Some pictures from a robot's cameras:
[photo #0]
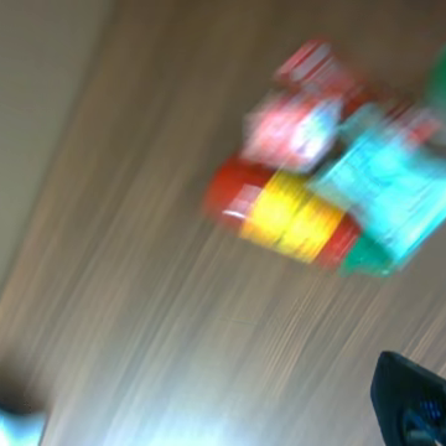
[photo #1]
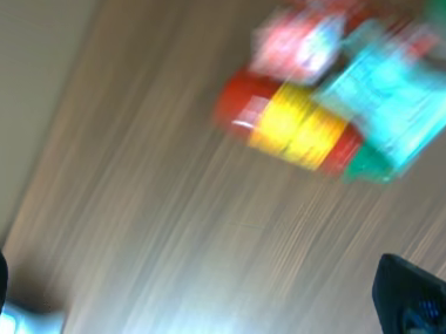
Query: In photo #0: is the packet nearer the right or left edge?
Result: Right
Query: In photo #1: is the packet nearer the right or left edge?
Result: Right
